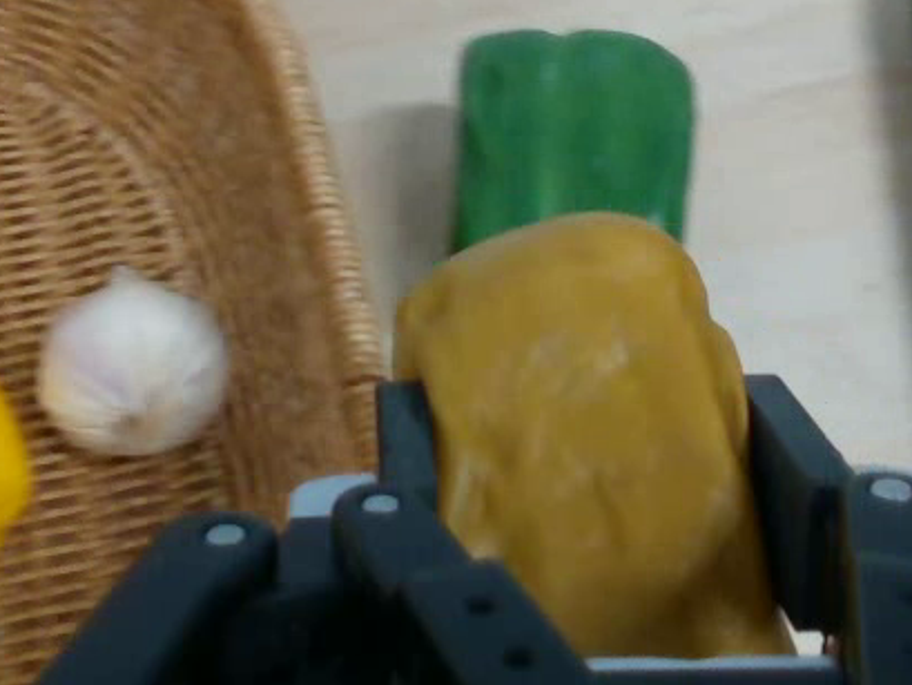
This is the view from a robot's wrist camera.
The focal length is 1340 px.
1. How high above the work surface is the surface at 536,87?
Its height is 5.9 centimeters.
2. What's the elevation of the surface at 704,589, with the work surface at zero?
Its height is 19.7 centimeters.
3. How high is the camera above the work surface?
The camera is at 36.7 centimeters.
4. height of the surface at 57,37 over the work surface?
It's 1.7 centimeters up.
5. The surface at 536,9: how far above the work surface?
It's 0.0 centimeters up.
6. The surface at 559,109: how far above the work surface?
It's 5.9 centimeters up.
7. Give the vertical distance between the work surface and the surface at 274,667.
Its height is 22.4 centimeters.
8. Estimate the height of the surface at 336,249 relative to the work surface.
It's 7.7 centimeters up.
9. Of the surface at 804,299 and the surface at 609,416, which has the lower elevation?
The surface at 804,299 is lower.
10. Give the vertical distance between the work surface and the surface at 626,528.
It's 19.6 centimeters up.
